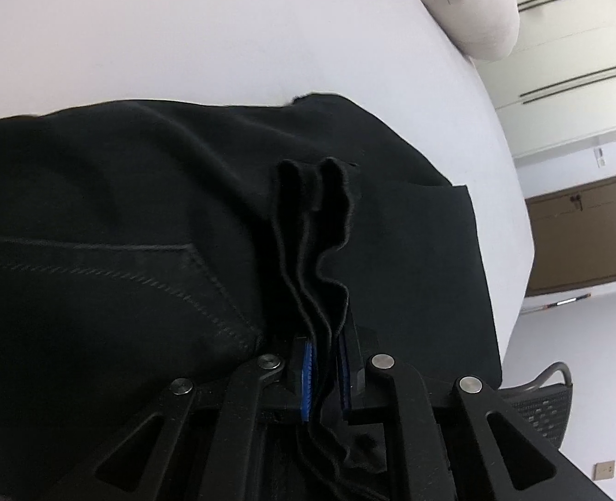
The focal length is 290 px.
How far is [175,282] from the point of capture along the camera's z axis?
3.76 inches

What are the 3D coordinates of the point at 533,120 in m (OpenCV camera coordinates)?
(1.584, -0.897, 1.410)

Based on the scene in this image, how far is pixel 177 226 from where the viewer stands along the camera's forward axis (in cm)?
10.0

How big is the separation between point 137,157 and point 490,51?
117.8cm

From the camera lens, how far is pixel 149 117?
95 millimetres

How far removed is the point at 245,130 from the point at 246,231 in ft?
0.167

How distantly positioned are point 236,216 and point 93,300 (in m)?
0.066

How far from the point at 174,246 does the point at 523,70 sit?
2312 mm

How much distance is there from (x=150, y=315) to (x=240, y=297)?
35 millimetres

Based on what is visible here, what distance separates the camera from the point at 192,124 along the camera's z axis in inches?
4.44

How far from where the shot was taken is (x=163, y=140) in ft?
0.323

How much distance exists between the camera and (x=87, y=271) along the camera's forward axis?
0.078 m

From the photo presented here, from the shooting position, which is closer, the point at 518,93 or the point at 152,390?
the point at 152,390

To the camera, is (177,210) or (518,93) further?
(518,93)

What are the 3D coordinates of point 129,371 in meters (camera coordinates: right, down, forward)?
(-0.066, 0.045, 0.084)

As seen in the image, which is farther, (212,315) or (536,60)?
(536,60)

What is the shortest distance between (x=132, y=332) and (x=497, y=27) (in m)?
1.156

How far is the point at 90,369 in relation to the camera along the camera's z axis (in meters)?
0.074

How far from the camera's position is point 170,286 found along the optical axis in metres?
0.094

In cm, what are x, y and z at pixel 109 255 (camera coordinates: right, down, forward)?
(-7.0, 0.3, 8.4)

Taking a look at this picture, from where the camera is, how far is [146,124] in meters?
0.094
